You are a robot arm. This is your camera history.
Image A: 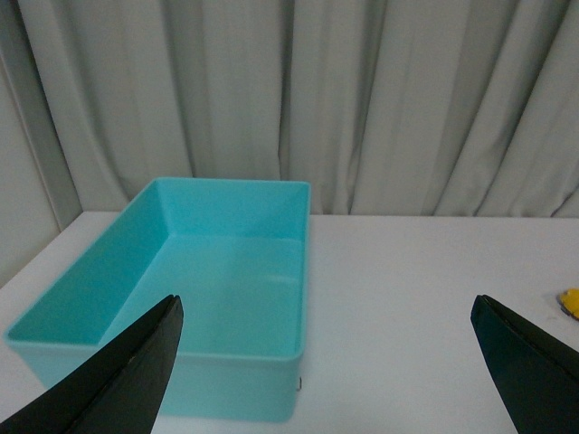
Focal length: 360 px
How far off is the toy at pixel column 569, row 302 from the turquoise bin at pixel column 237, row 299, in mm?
420
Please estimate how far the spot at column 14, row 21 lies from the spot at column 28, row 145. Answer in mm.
168
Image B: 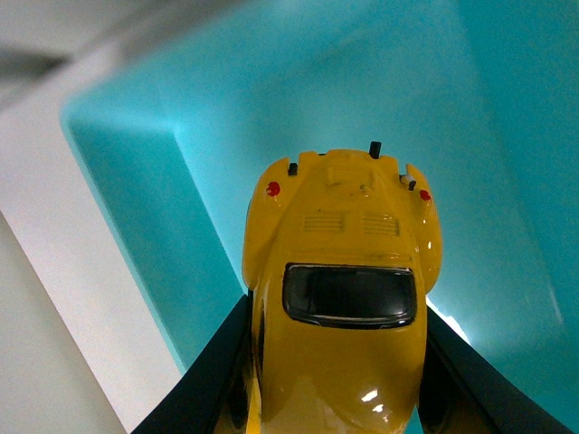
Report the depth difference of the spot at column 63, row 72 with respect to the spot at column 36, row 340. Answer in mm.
-58
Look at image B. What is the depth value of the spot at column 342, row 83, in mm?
259
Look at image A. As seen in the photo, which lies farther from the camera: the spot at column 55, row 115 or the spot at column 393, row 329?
spot at column 55, row 115
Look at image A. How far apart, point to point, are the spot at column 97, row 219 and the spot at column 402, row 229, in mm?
545
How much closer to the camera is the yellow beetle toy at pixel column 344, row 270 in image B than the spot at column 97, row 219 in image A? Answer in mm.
579
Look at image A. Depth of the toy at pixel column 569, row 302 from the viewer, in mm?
450
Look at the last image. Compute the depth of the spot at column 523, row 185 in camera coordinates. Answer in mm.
243
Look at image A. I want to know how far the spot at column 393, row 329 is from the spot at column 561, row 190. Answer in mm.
431
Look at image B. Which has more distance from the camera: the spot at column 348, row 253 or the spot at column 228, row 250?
spot at column 228, row 250
